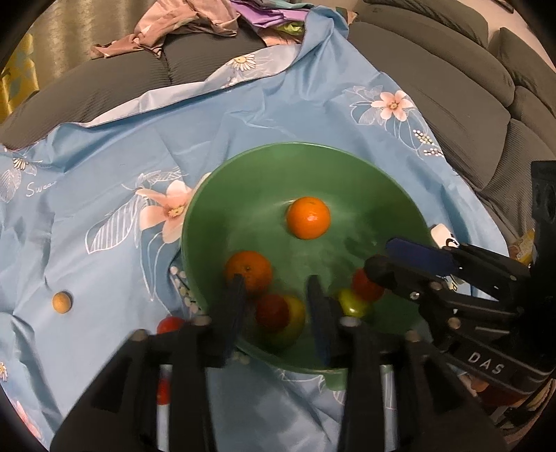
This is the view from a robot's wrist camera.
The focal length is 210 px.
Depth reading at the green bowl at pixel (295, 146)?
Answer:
207 mm
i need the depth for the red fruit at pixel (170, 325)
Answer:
141 mm
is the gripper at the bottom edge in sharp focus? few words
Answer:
No, it's blurry.
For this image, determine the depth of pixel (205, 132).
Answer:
324 mm
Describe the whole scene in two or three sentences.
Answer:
A round green bowl holding several small red, orange and yellowish-green round items sits on a blue cloth with a flower print. A few more small round items lie on the cloth to its left, and black gripper parts reach in from the bottom and right. Behind the cloth is dark grey-brown upholstered seating with some fabric draped on it.
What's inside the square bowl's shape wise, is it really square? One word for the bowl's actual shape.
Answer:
Round
